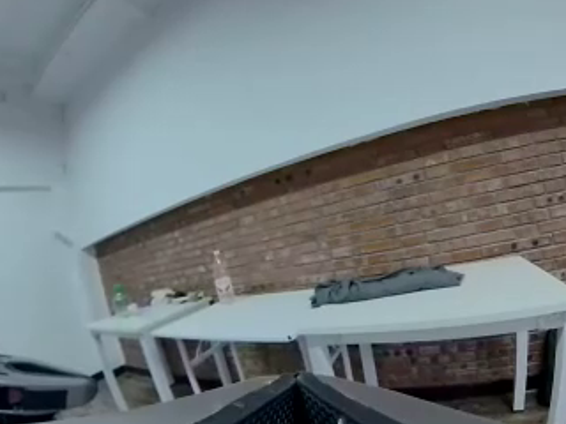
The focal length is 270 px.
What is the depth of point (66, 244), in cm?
230.0
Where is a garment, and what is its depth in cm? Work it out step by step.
Pixel: (386, 283)
Edge pixels: (311, 296), (458, 273)
Apparent size = √((458 − 311)² + (296 − 273)²) = 149 px
Physical size ≈ 54.0 cm
Distance from the camera = focal length × physical size / apparent size = 270 × 54.0 / 149 = 97.9 cm
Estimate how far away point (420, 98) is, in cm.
100.9
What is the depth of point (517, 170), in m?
0.988
